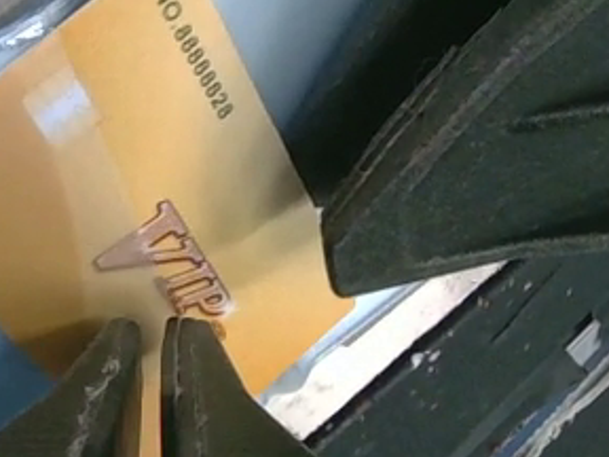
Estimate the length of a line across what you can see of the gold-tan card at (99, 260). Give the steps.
Real span ≈ 5.4 cm
Endpoints: (7, 334), (272, 123)
Apparent span = √((272 − 7)² + (334 − 123)²) = 339 px
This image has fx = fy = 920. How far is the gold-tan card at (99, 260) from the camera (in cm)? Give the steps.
Depth = focal length × real span / apparent span = 920 × 5.4 / 339 = 14.7 cm
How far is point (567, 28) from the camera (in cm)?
11.8
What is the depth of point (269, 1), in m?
0.151
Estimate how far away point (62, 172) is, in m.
0.134
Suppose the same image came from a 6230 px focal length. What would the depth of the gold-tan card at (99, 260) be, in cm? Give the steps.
Depth = focal length × real span / apparent span = 6230 × 5.4 / 339 = 99.2 cm
